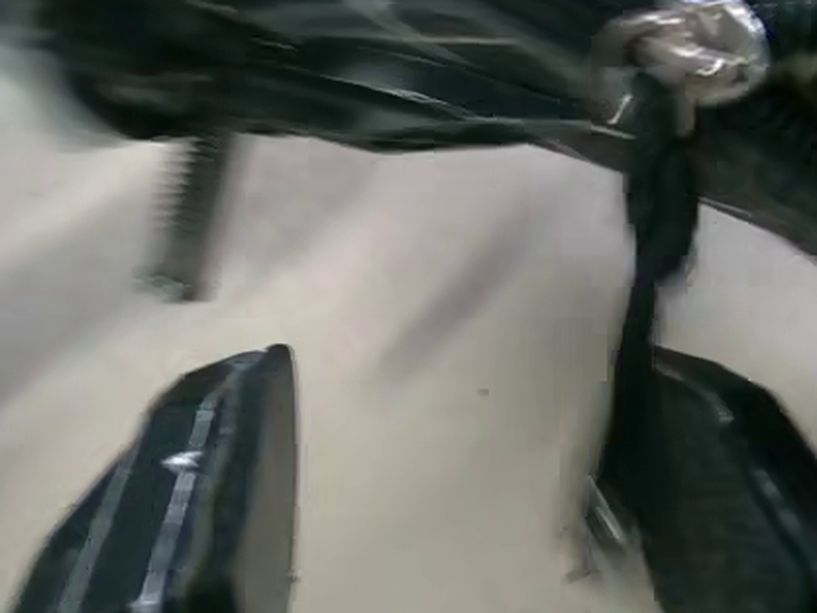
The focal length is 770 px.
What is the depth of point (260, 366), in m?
0.087
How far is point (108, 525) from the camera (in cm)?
6.4
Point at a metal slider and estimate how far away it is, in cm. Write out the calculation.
Position in the image: (692, 50)
Edges: (663, 6), (722, 103)
Apparent size = √((722 − 663)² + (103 − 6)²) = 114 px
Actual size ≈ 1.2 cm
Depth = focal length × actual size ÷ apparent size = 770 × 1.2 ÷ 114 = 8.1 cm
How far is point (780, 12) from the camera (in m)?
0.075
